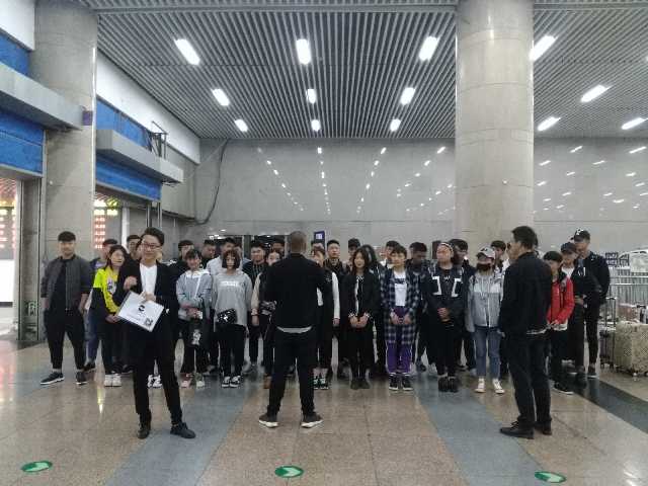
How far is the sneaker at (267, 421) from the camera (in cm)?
472.2
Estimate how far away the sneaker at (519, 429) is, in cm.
442.8
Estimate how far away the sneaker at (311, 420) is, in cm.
468.7
